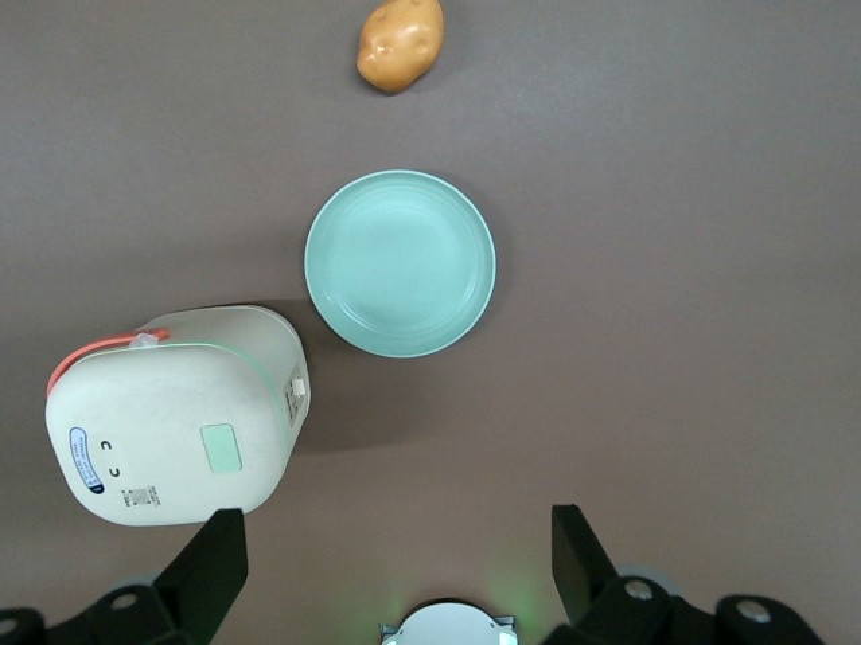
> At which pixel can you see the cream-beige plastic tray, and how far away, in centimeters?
I don't see the cream-beige plastic tray anywhere in the frame.
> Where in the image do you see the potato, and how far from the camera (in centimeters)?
(398, 43), 45.7 cm
